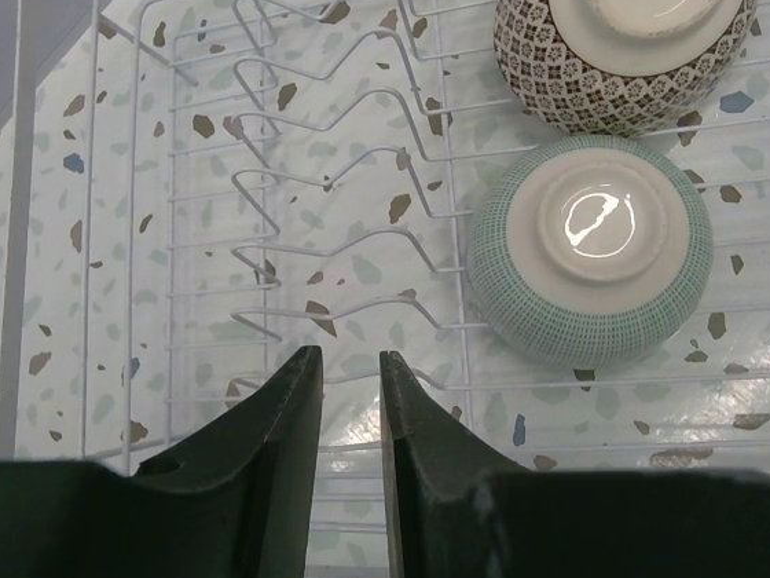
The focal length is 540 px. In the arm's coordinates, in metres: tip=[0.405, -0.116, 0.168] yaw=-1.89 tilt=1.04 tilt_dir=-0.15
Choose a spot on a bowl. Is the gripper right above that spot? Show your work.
Bowl: at (593, 240)
Spot straight below the gripper: (440, 364)
Offset right in the picture ≈ 0.074 m
Offset up in the picture ≈ 0.047 m
Picture right, in the arm's axes = (cos(yaw), sin(yaw)) = (cos(-1.89), sin(-1.89)) = (-0.314, -0.949)
Picture up, in the arm's axes = (-sin(yaw), cos(yaw)) = (0.949, -0.314)
Move = offset right · picture right + offset up · picture up = 0.074 · (-0.314, -0.949) + 0.047 · (0.949, -0.314) = (0.021, -0.085) m
Goal = tip + move = (0.405, -0.116) + (0.021, -0.085) = (0.426, -0.201) m
Distance to move = √(0.021² + (-0.085)²) = 0.088 m
Lined up (within 0.02 m)? 0.088 ≥ 0.02, so no
